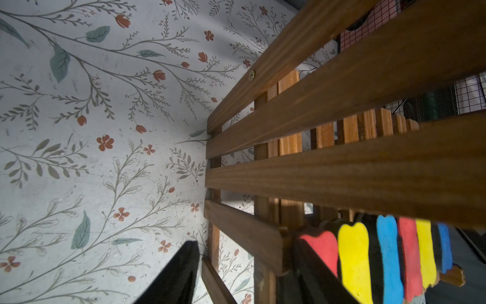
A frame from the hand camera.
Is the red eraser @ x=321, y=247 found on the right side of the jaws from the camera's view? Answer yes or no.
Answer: yes
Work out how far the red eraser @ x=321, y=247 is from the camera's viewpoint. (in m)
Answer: 0.106
